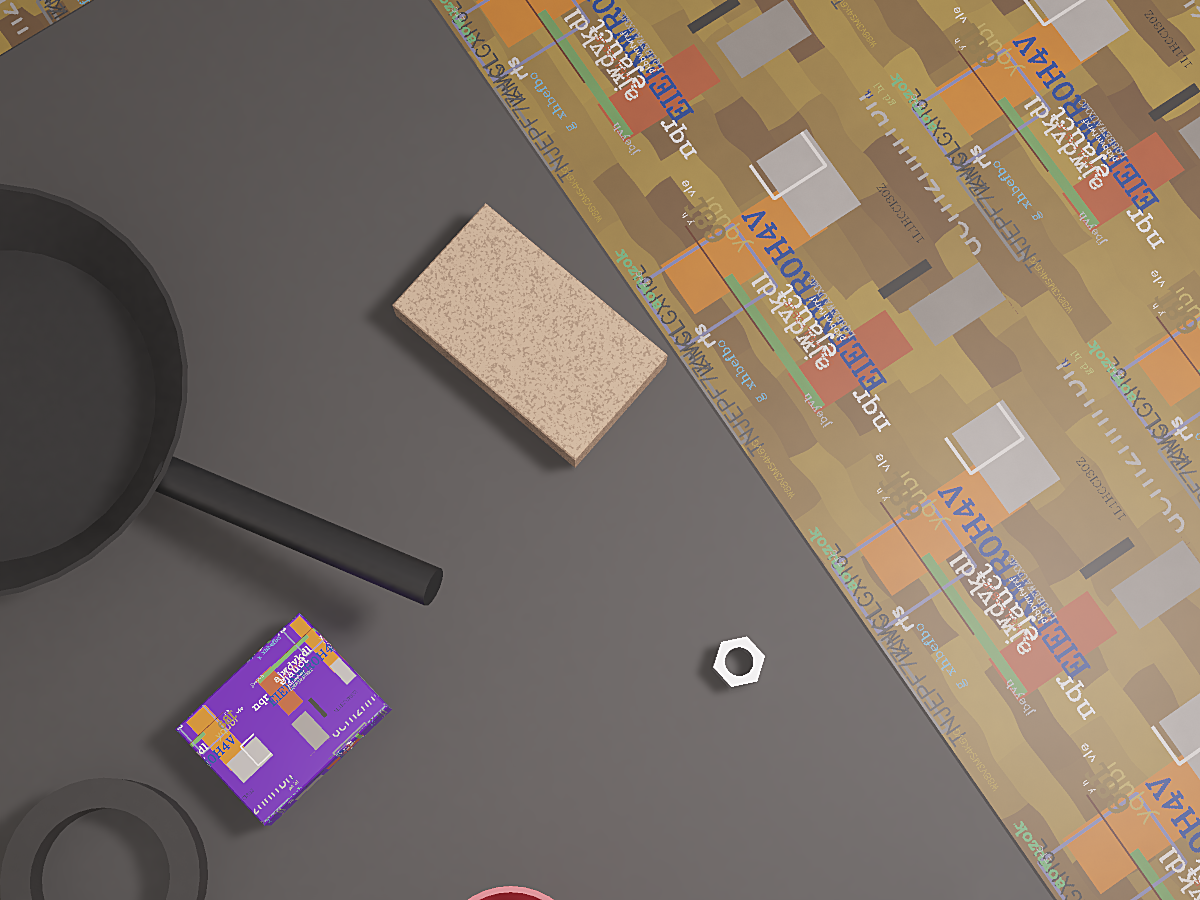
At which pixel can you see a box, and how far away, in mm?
(530, 335), 1104 mm

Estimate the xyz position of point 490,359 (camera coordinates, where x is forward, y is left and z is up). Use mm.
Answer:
(1101, 63, 52)

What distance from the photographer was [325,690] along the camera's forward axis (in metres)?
1.062

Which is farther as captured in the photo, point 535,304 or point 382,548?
point 535,304

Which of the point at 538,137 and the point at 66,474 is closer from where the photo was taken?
the point at 66,474

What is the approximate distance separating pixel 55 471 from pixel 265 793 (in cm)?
22.6

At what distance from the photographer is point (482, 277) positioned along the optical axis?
111.1 cm

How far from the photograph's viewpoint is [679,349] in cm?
177.6

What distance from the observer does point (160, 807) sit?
1.051m

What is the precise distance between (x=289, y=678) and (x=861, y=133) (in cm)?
96.4

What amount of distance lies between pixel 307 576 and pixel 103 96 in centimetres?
31.9

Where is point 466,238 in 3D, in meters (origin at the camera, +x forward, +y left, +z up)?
(1.115, 0.078, 0.123)

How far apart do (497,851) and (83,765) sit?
238 millimetres

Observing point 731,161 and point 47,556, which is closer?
point 47,556

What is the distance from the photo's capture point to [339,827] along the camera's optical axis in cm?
107.3

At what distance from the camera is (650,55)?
1832mm

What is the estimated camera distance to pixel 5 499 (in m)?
1.104

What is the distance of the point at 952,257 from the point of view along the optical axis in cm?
179.6
